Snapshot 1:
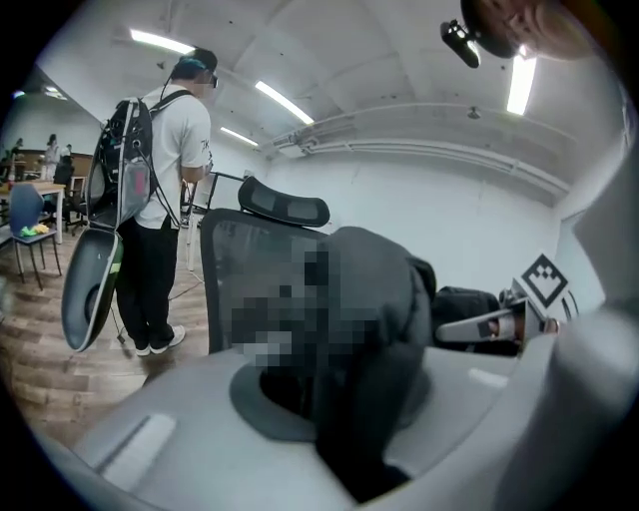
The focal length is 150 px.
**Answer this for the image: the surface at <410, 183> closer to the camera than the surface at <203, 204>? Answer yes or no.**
no

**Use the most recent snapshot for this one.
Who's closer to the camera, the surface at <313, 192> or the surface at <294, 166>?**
Going with the surface at <313, 192>.

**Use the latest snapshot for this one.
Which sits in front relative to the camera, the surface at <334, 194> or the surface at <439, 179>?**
Should be the surface at <439, 179>.

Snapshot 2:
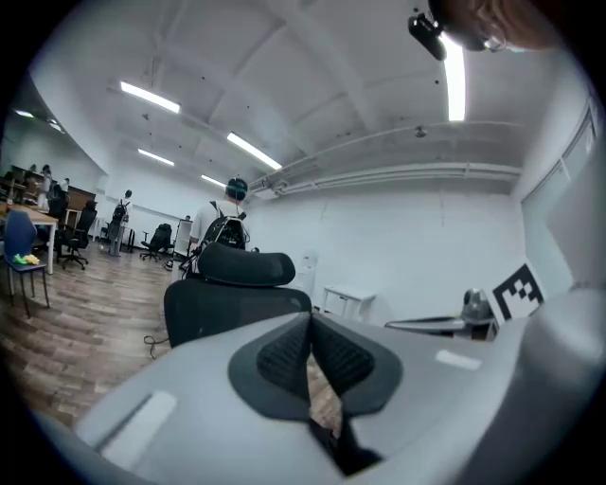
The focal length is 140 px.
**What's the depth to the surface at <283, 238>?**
Roughly 4.07 m from the viewpoint.

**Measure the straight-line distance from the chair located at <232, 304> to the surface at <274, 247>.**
That's roughly 3.87 m.

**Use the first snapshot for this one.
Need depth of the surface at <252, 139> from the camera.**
3.72 m, roughly.

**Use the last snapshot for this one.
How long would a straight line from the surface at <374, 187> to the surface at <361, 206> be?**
Around 0.51 m.

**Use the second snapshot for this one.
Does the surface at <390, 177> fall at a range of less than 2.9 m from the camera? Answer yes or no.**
yes

